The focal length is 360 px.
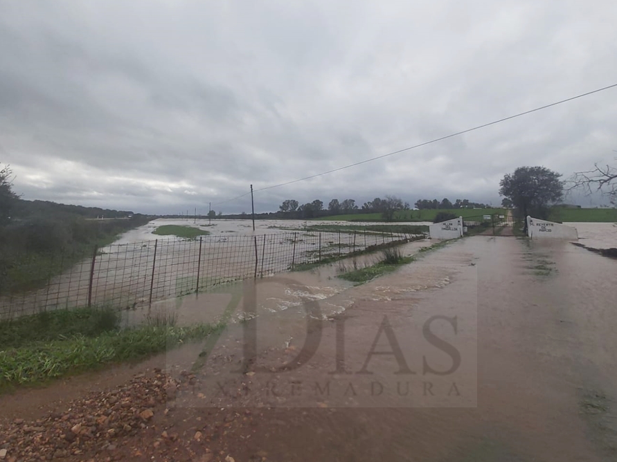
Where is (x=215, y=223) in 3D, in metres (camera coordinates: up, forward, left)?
(1.50, 76.37, 19.89)

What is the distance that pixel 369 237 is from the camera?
1127 inches

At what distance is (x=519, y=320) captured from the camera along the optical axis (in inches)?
257

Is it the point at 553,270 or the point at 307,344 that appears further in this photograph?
the point at 553,270

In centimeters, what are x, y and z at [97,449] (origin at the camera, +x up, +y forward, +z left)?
(-166, 274, 159)

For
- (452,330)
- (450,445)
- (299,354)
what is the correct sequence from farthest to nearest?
(452,330), (299,354), (450,445)

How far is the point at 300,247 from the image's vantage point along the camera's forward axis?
69.0ft

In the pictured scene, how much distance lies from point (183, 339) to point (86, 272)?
8917 millimetres

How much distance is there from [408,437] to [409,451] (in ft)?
0.65

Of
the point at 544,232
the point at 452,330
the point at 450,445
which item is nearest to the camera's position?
the point at 450,445

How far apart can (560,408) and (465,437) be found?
1225 mm

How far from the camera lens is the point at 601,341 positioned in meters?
5.44

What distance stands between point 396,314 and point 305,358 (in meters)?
2.85

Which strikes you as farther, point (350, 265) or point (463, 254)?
point (463, 254)

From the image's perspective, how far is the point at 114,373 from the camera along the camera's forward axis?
417cm

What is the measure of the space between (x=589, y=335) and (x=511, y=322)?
112 cm

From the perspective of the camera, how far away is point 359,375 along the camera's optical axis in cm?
424

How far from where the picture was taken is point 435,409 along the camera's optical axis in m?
3.51

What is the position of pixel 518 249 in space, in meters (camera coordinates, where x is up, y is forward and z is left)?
(-1.07, 20.33, -12.09)

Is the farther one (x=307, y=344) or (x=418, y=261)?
(x=418, y=261)

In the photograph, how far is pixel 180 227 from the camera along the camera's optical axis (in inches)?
2105

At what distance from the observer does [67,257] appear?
44.2ft

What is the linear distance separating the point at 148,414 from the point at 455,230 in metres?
32.0
